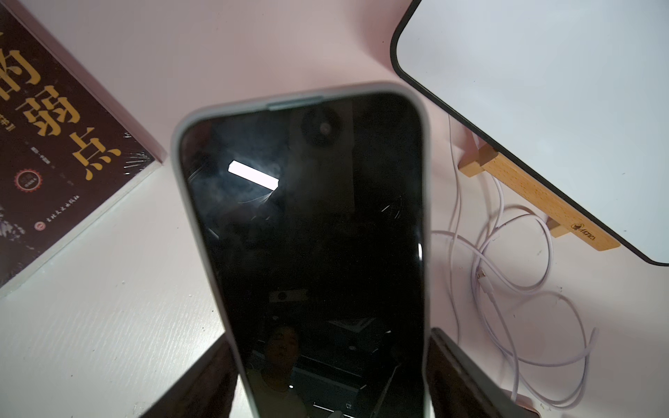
The point at (211, 84) is how far from the camera?
22.1 cm
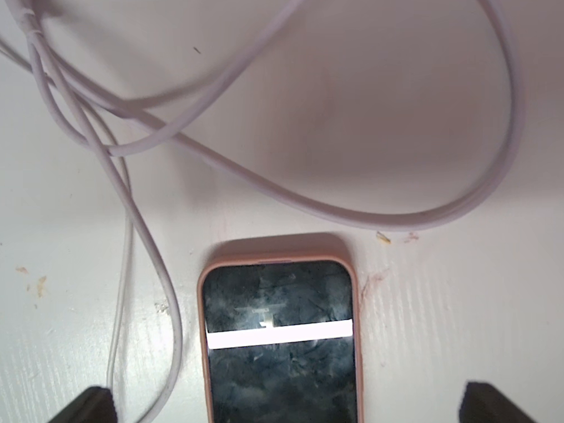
The point at (464, 213) is how far from the camera?
17.6 cm
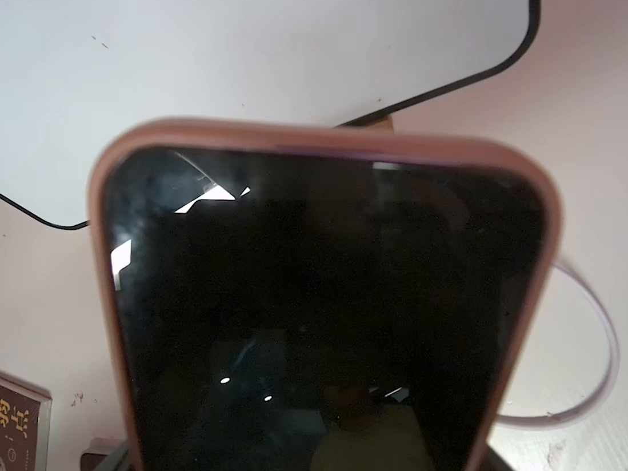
The point at (585, 374) is how far from the camera?
25.7 cm
